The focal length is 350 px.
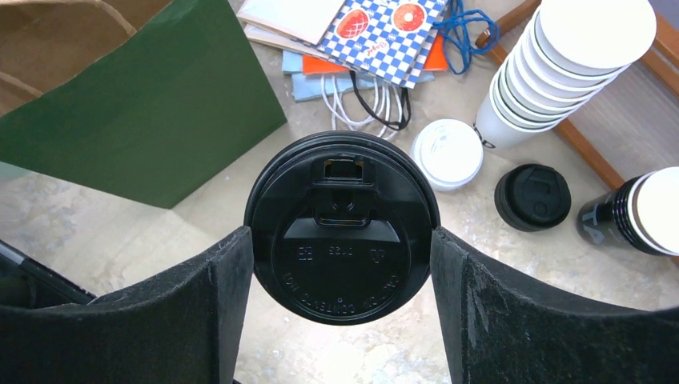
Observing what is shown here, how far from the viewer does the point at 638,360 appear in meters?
0.047

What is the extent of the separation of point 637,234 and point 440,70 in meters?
0.310

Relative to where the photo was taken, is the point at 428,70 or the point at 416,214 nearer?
the point at 416,214

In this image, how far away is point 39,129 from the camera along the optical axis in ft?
0.821

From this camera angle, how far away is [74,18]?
31.9 cm

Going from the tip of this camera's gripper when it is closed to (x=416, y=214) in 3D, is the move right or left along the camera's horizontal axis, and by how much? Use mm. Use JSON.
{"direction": "right", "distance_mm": 31}

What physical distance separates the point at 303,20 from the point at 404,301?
467 millimetres

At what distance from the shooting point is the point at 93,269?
0.478 metres

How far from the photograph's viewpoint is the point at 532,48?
0.298m

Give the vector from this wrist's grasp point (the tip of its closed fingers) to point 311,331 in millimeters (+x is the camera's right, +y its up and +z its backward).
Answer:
(-43, -159, -303)

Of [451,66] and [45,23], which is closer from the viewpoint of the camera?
[45,23]

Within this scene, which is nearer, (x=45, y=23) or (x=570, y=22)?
(x=570, y=22)

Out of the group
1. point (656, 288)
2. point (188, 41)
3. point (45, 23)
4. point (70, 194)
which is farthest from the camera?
point (70, 194)

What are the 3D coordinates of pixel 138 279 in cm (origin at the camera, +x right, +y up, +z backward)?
(-28.4, -11.2, -47.2)

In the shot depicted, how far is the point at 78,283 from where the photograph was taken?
0.474 meters

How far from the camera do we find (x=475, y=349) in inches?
3.75

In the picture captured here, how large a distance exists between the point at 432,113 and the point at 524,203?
17.7cm

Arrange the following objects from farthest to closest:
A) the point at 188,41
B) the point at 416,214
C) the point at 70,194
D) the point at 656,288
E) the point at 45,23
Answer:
the point at 70,194 → the point at 656,288 → the point at 45,23 → the point at 188,41 → the point at 416,214

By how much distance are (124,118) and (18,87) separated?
4.72 inches

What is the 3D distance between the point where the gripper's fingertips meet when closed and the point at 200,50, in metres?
0.229

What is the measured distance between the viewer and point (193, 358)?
8.6cm

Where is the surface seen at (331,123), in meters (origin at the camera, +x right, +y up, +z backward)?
(-0.022, 0.107, -0.504)

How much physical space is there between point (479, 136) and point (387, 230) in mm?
373

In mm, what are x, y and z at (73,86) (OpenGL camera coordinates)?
(-189, 77, -238)

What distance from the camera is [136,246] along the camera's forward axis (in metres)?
0.481

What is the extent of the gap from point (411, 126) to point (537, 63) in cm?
21.0

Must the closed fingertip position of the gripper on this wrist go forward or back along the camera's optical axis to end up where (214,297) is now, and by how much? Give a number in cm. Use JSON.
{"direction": "back", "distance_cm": 5.0}
